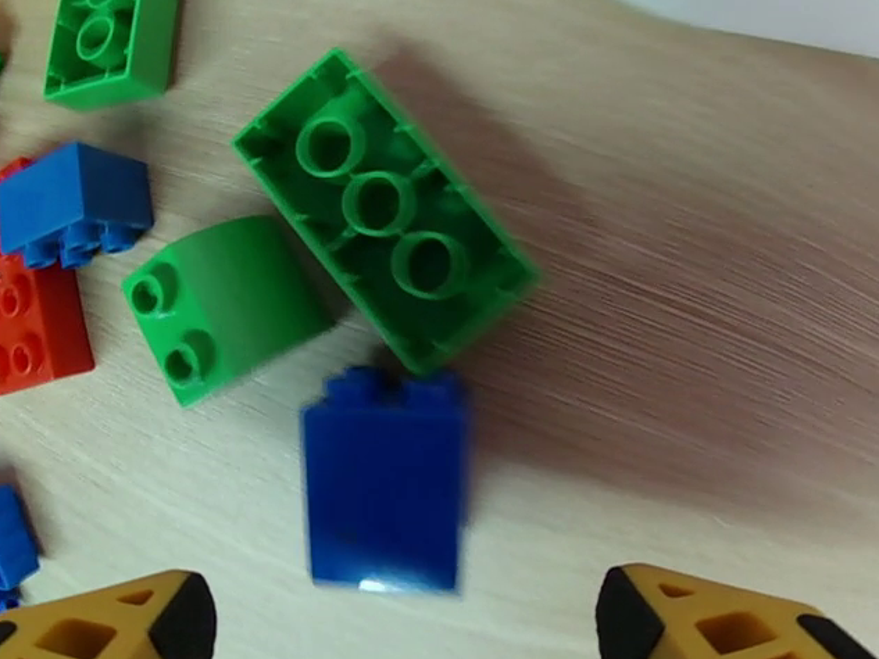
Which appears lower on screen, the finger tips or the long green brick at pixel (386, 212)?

the finger tips

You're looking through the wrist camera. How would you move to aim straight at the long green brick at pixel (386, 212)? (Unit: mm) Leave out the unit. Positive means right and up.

-4, 49

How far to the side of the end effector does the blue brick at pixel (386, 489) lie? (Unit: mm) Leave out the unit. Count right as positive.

-4

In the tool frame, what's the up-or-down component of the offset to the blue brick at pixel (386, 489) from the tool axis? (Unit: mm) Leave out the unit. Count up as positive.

6

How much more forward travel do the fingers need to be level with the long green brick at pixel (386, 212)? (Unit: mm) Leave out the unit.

57

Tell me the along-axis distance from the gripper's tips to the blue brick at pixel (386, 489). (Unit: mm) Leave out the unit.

23

